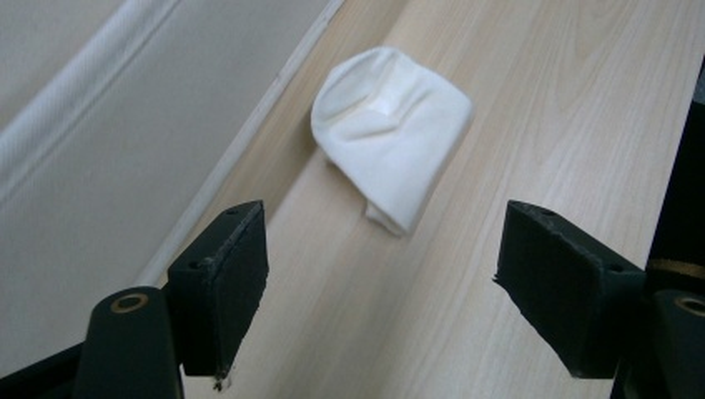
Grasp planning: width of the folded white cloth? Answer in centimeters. Just about 7.7 cm.
